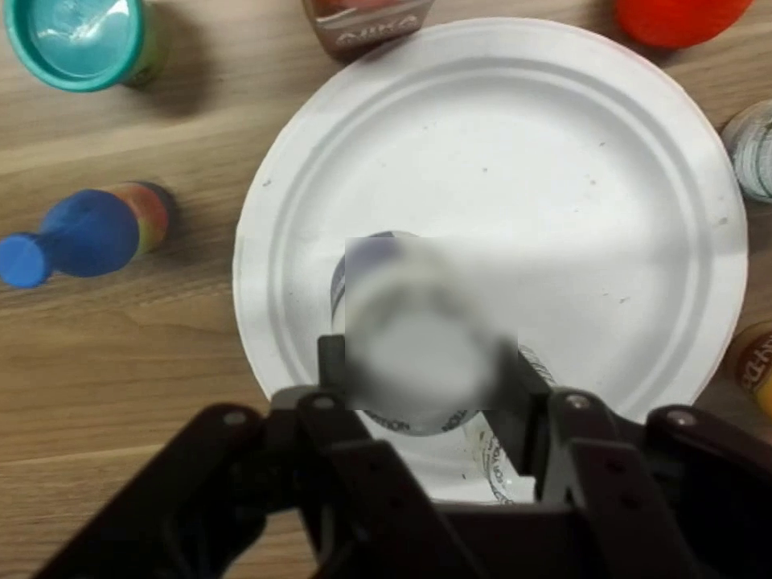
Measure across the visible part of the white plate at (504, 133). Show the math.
Real size ≈ 20.7 cm
Opposite edges: (246, 198), (744, 229)
Size in pixels = √((744 - 246)² + (229 - 198)²) = 499 px
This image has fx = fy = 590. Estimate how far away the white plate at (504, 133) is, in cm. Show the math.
Distance = focal length · real size / size in pixels = 590 · 20.7 / 499 = 24.5 cm
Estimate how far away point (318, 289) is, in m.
0.28
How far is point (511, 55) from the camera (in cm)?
23.3
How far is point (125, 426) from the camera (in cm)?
31.8
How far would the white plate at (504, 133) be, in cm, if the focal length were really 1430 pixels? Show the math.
Distance = focal length · real size / size in pixels = 1430 · 20.7 / 499 = 59.3 cm
